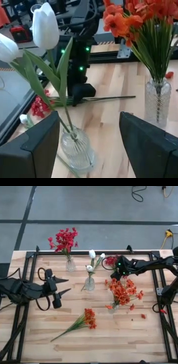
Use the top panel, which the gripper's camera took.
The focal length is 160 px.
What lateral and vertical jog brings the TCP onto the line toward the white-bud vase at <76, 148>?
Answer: To point right at the white-bud vase at <76, 148>, I need to shift 0.3 inches left and 6.5 inches down.
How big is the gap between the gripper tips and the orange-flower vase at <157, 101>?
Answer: Right now, the orange-flower vase at <157, 101> is 11.9 inches from the gripper tips.
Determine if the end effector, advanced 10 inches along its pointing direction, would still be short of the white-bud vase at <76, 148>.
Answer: no
